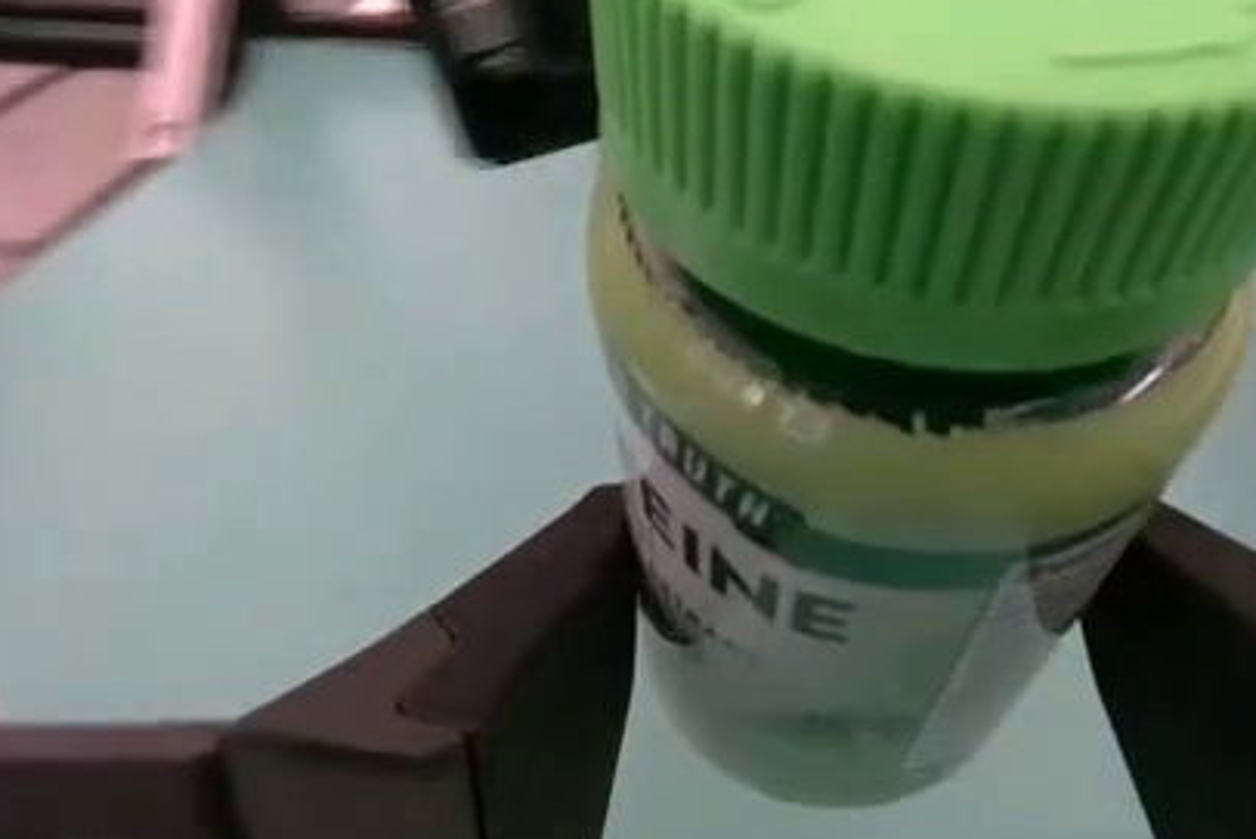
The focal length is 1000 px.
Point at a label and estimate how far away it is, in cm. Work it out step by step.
Pixel: (864, 648)
Edge pixels: (635, 543), (1053, 643)
Size in pixels = √((1053 − 635)² + (643 − 543)²) = 430 px
Physical size ≈ 3.7 cm
Distance = focal length × physical size / size in pixels = 1000 × 3.7 / 430 = 8.6 cm
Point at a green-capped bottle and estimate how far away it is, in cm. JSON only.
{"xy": [994, 13], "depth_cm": 5.0}
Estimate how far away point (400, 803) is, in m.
0.050
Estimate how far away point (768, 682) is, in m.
0.086
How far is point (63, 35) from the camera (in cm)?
58.6
